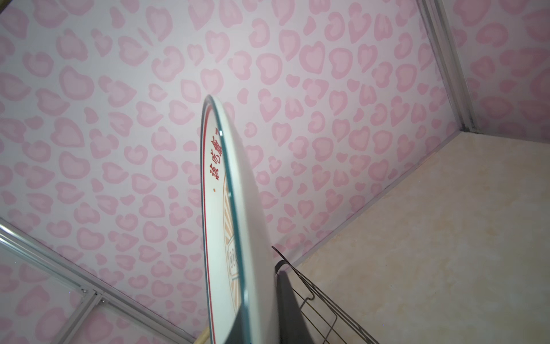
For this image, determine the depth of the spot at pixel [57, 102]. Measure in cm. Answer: 46.4
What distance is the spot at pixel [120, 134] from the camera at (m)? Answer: 0.505
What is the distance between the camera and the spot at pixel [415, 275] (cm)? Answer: 42.5
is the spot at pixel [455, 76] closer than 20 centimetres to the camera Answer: nope
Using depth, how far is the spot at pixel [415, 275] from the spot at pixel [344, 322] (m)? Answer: 0.190
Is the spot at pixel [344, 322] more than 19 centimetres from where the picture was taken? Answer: yep
